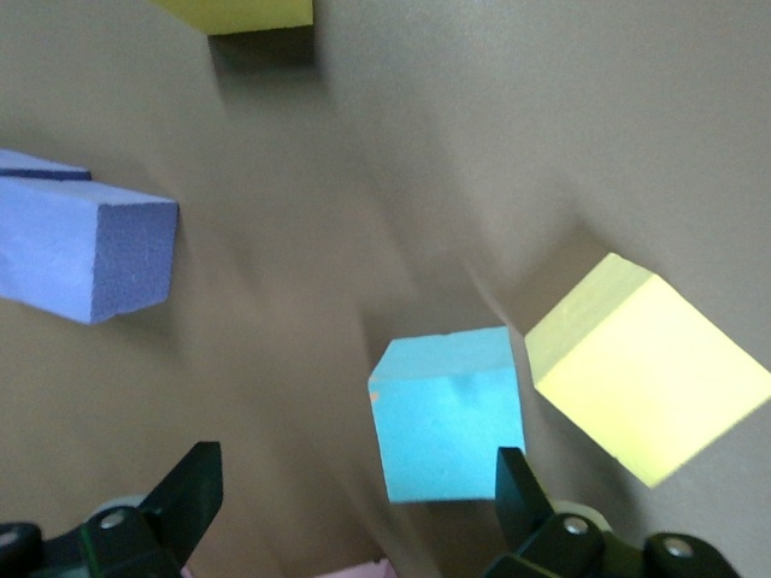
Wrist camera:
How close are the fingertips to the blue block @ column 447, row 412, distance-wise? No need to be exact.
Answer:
5 centimetres
